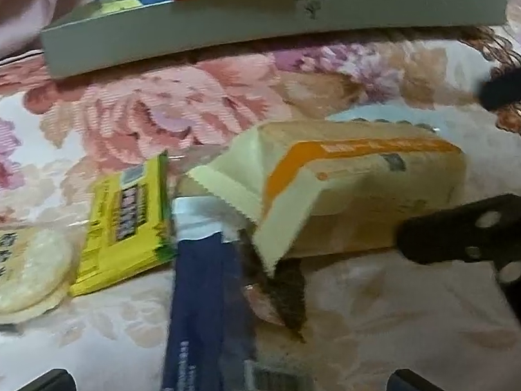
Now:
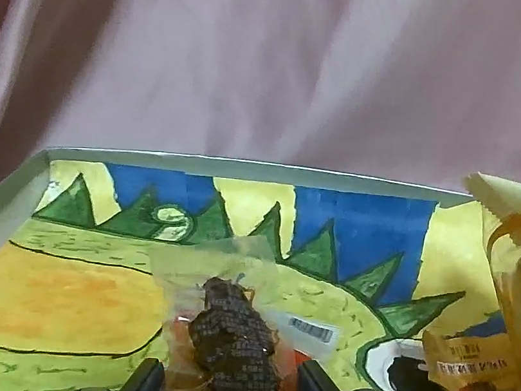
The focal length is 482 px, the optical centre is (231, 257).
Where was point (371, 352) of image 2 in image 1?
hidden
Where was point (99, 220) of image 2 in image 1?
hidden
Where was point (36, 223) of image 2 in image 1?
hidden
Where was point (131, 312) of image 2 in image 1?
hidden
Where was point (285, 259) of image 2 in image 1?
hidden
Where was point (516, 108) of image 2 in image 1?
out of view
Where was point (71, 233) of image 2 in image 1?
hidden
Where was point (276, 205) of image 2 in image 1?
out of view
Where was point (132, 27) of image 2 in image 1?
out of view
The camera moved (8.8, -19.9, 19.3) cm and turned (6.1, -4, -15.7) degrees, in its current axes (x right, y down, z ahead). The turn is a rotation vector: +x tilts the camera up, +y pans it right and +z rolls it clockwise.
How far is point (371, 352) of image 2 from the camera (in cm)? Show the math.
Same point in image 1: hidden, so can't triangulate
Depth by eye ≈ 21.2 cm
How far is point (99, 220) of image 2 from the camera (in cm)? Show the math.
Same point in image 1: hidden, so can't triangulate
Depth by eye ≈ 30.3 cm
